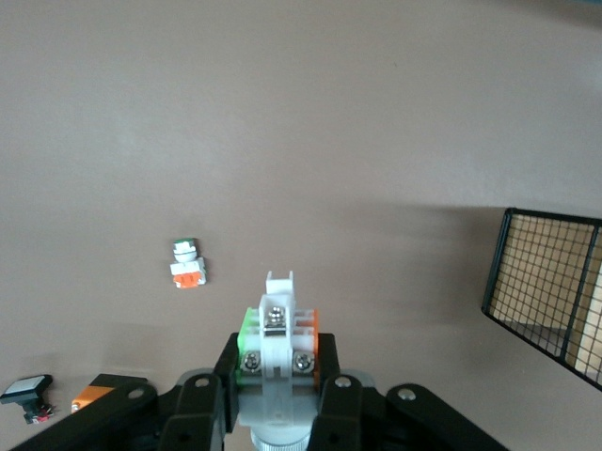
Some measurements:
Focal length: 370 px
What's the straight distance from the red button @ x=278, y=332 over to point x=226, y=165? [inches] 15.2 in
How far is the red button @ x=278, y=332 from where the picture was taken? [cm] 13.0 cm
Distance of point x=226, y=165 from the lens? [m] 0.484 m
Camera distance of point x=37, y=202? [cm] 47.9 cm
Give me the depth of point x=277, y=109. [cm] 47.7 cm
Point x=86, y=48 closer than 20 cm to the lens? no
